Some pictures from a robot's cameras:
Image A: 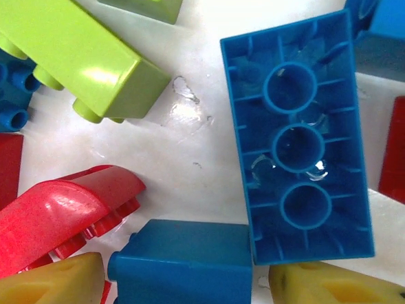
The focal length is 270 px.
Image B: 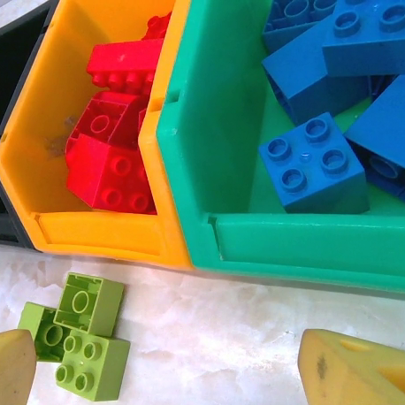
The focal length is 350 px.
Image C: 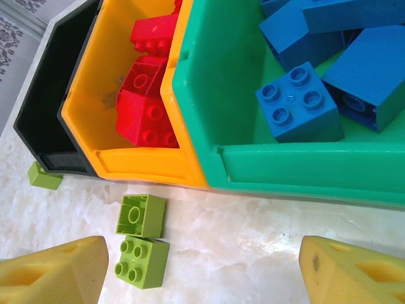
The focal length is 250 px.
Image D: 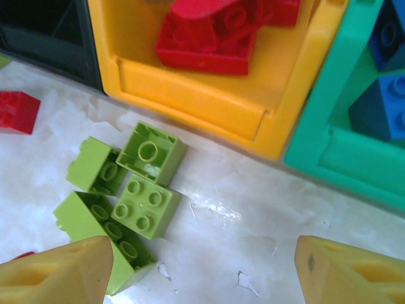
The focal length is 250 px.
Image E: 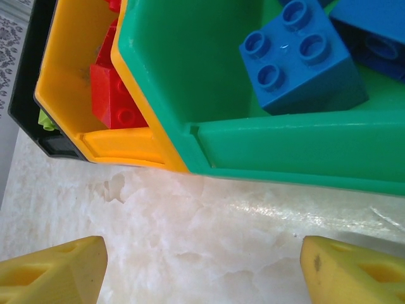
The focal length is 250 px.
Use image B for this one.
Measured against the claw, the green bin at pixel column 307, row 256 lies right.
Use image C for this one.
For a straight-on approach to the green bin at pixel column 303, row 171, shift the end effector 0.046 m right and 0.017 m up.
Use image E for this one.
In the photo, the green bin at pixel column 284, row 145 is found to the right of the gripper.
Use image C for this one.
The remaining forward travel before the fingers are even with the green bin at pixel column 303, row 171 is 0.030 m.
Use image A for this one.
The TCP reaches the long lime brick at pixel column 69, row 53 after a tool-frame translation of 0.032 m left, 0.068 m up and 0.009 m forward.
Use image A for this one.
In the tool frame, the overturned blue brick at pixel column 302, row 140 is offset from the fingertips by 0.033 m right, 0.044 m up and 0.005 m forward.
